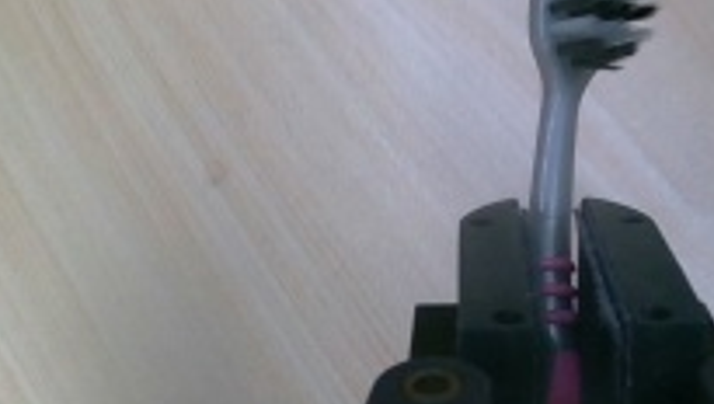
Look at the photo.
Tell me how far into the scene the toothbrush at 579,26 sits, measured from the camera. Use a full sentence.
Seen from the camera, the toothbrush at 579,26 lies at a depth of 3.8 inches.

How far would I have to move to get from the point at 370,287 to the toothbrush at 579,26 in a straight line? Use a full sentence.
As the crow flies, the point at 370,287 to the toothbrush at 579,26 is 3.5 inches.

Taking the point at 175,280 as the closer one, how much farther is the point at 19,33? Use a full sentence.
Seen from the camera, the point at 19,33 lies further off than the point at 175,280 by about 1.5 inches.

